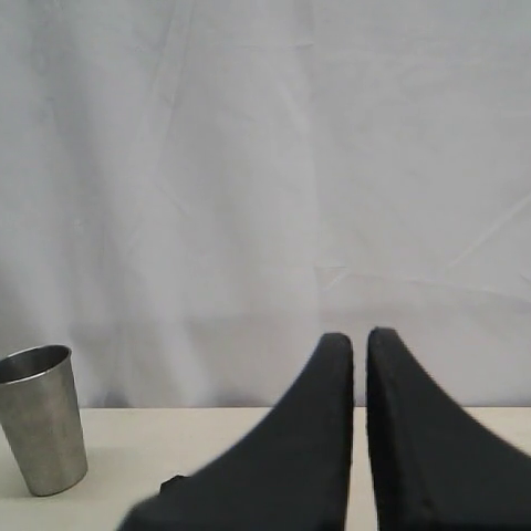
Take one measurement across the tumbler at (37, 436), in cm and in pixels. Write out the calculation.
Physical size ~ 16.1 cm
Edge pixels: (25, 351), (46, 495)
Size in pixels = sqrt((46 - 25)**2 + (495 - 351)**2) = 146 px
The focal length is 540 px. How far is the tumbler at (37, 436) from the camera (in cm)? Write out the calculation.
Depth = focal length * physical size / size in pixels = 540 * 16.1 / 146 = 59.5 cm
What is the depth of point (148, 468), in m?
0.632
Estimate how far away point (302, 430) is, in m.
0.075
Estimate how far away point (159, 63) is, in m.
0.638
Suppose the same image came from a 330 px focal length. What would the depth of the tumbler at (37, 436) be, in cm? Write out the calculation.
Depth = focal length * physical size / size in pixels = 330 * 16.1 / 146 = 36.4 cm
